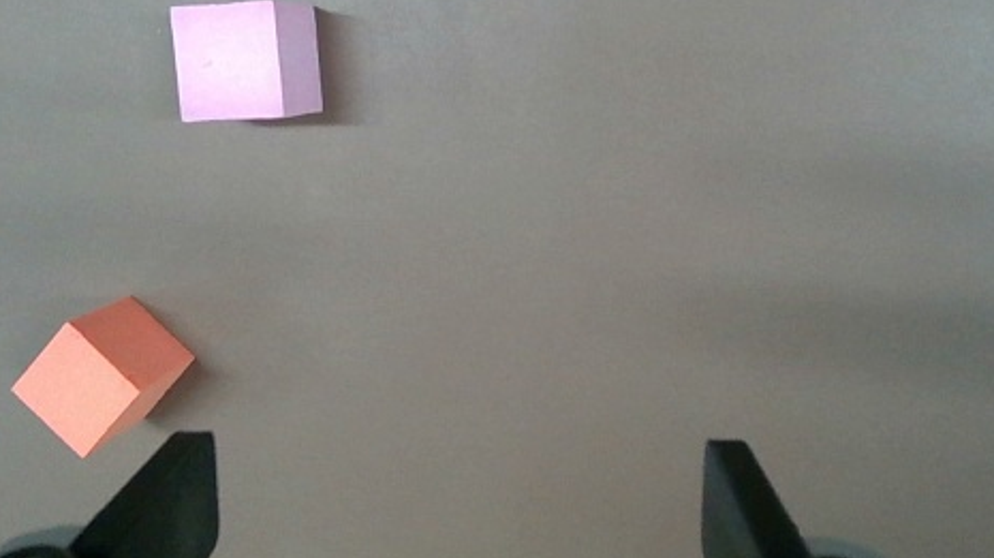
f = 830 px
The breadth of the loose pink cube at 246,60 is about 80 mm.
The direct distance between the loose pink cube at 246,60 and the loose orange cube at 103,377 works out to 203 mm.
